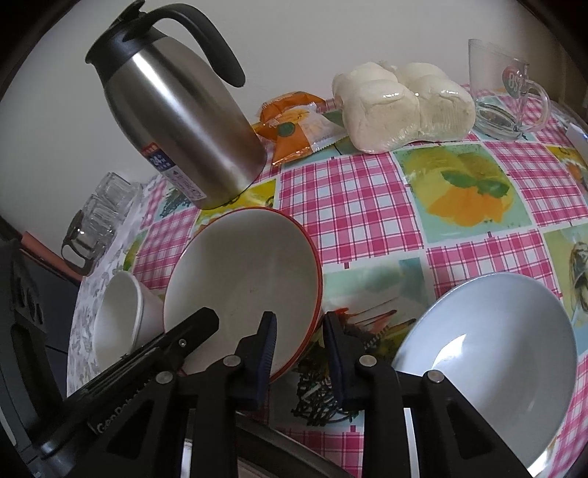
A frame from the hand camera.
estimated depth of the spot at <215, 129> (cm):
19.5
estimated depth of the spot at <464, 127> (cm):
15.5
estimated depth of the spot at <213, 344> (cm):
13.9
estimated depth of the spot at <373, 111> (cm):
15.9
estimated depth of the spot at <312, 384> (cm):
13.8
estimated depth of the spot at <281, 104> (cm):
25.7
